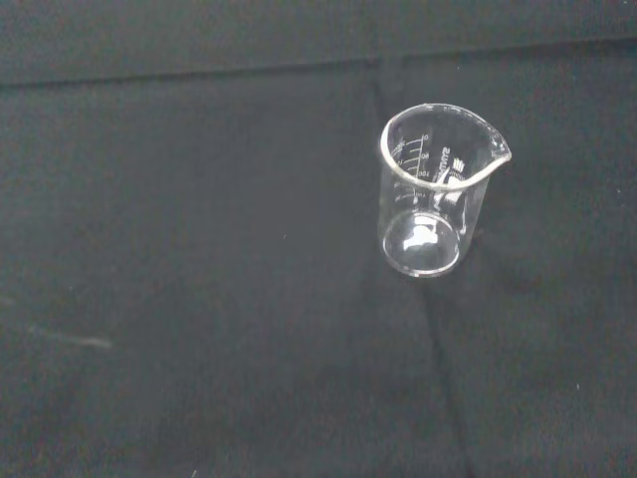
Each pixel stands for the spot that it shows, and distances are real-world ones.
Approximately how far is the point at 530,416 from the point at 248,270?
0.672 ft

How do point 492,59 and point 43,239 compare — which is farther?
point 492,59

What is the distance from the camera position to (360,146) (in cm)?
49.8

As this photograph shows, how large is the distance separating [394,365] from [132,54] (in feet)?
1.295

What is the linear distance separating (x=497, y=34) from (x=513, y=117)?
0.374ft

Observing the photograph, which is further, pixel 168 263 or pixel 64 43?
pixel 64 43

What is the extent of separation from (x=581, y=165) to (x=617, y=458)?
0.740 ft

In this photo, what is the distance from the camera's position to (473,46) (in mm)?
568

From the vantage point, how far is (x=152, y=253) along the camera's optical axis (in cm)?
44.2

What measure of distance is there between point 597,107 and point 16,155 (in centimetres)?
48.5

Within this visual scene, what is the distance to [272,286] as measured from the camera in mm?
421

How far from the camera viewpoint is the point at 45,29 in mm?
611

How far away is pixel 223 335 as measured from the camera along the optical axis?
1.312 feet

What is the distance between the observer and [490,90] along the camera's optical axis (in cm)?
53.1

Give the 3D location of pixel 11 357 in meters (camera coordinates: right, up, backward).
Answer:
(-0.201, -0.076, -0.398)

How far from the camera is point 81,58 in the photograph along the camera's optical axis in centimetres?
58.1

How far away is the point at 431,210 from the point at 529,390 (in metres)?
0.123

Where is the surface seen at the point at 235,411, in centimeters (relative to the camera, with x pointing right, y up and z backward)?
(-5.2, -10.4, -36.9)

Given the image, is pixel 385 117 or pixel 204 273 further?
pixel 385 117

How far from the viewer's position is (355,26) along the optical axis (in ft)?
1.949

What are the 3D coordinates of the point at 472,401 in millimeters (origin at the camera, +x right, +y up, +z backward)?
(90, -97, -366)
